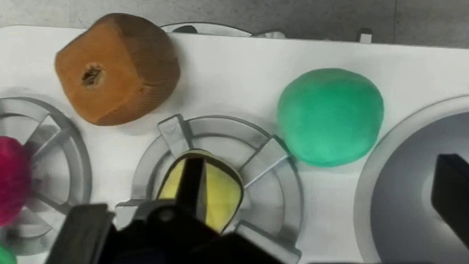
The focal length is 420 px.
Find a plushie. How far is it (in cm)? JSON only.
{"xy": [330, 117], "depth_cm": 25.7}
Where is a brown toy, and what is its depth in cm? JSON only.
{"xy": [117, 72], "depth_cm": 28.1}
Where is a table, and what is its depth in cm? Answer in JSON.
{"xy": [227, 64], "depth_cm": 32.4}
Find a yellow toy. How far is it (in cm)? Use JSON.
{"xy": [223, 191], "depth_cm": 26.4}
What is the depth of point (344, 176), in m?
0.311
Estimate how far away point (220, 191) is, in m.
0.263
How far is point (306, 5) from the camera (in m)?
0.759
